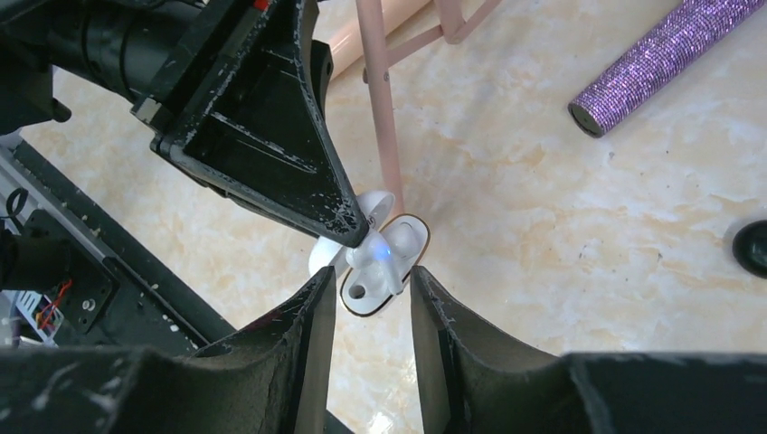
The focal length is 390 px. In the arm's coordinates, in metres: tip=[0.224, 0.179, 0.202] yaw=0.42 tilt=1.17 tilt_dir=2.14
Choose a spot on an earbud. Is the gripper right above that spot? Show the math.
Earbud: at (383, 252)
Where the gripper would land: (392, 281)
Gap right in the picture ≈ -0.001 m
Gap up in the picture ≈ 0.012 m
Picture right, in the arm's axes = (cos(yaw), sin(yaw)) = (cos(0.42), sin(0.42)) = (0.913, 0.408)
Picture up, in the arm's axes = (-sin(yaw), cos(yaw)) = (-0.408, 0.913)
Move = gap right × picture right + gap up × picture up = -0.001 × (0.913, 0.408) + 0.012 × (-0.408, 0.913) = (-0.006, 0.011) m
New position = tip + move = (0.224, 0.179) + (-0.006, 0.011) = (0.218, 0.190) m
Distance to move = √((-0.006)² + 0.011²) = 0.013 m
Lined up (within 0.02 m)? 0.013 < 0.02, so yes
